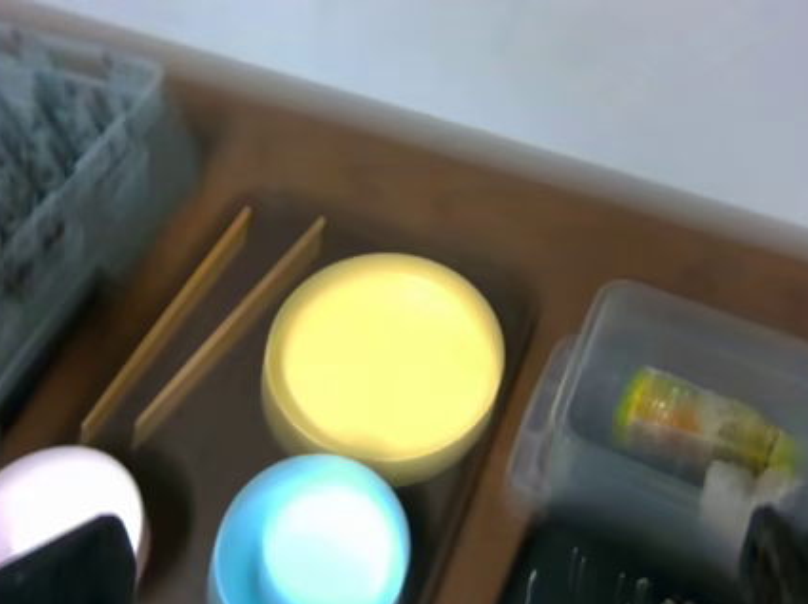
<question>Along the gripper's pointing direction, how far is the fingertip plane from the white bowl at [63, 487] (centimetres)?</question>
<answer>26.7 cm or so.</answer>
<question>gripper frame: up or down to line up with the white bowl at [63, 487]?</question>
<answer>Move down.</answer>
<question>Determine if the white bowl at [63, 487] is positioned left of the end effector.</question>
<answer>yes</answer>
